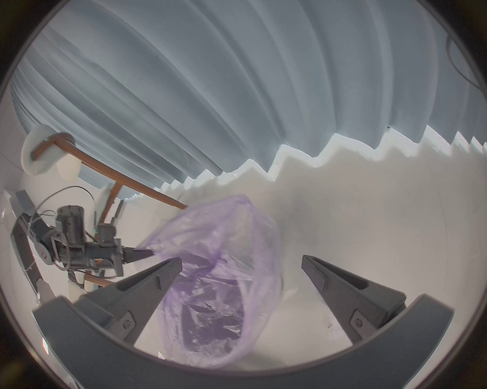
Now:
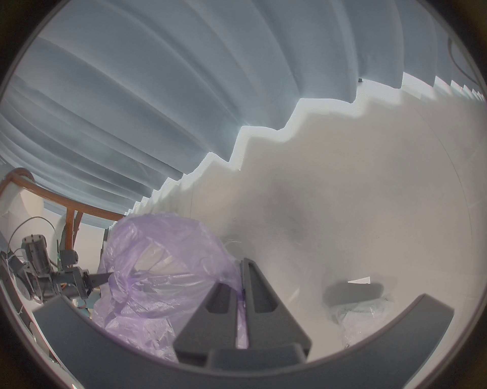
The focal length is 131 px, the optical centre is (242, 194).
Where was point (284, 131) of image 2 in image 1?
[317, 159]
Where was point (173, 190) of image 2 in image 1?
[207, 182]
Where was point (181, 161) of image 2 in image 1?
[226, 162]
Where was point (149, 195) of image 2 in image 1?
[182, 181]
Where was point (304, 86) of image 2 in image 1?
[341, 124]
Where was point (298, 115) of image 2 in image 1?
[331, 148]
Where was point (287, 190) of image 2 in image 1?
[310, 207]
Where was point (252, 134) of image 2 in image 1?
[290, 154]
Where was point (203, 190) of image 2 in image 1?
[239, 190]
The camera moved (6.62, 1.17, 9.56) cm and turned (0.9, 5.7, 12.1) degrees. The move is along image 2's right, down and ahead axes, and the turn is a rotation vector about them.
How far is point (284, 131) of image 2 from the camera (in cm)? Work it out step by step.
Same point in image 1: (317, 159)
Lens distortion: too large to triangulate
Depth by eye ≈ 32.9 cm
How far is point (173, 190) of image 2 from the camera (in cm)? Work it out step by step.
Same point in image 1: (207, 182)
Lens distortion: too large to triangulate
Depth by eye ≈ 57.3 cm
